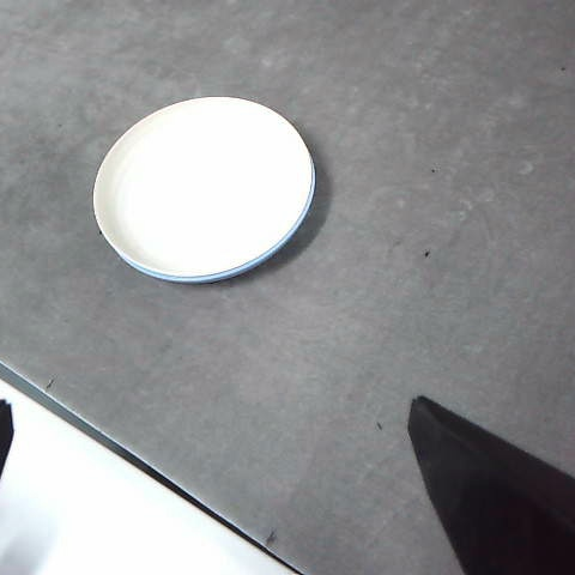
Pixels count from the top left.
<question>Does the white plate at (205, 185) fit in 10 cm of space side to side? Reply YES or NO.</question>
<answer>NO.</answer>
